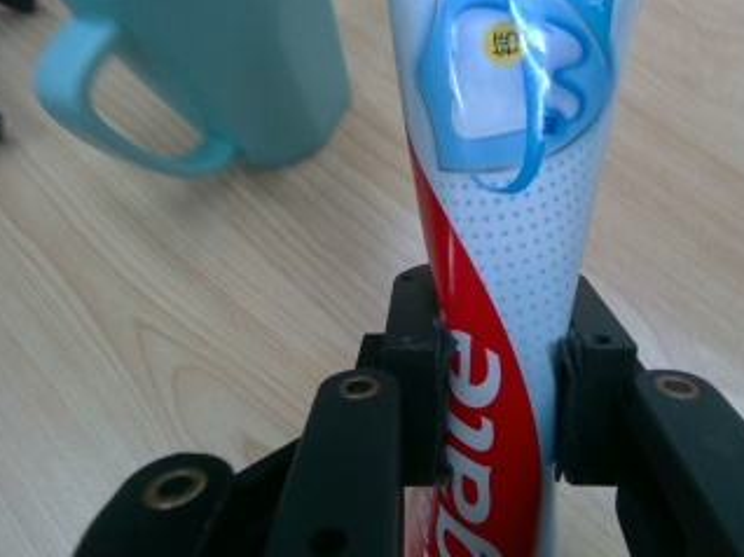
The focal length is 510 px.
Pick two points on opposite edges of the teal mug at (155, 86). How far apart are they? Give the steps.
Physical size ≈ 11.4 cm
Endpoints: (36, 86), (347, 86)
Apparent size = 347 − 36 = 311 px
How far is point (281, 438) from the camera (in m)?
0.188
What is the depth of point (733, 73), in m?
0.227
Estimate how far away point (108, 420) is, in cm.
19.8
